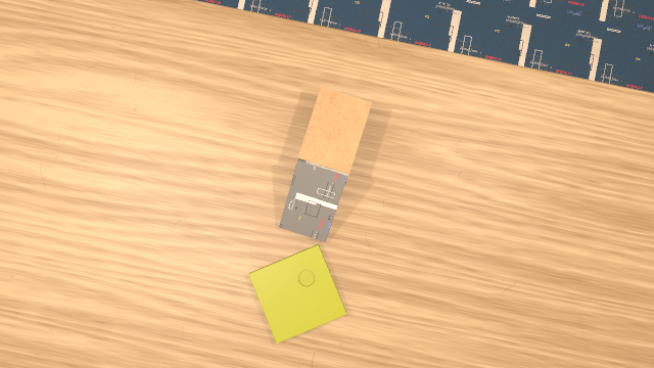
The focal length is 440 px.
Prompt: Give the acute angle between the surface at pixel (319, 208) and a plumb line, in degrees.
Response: 63

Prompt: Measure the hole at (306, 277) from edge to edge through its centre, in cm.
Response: 1.9

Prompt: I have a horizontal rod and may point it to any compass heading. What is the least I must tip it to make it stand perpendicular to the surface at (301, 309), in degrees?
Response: 90

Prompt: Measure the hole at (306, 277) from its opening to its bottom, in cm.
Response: 0.3

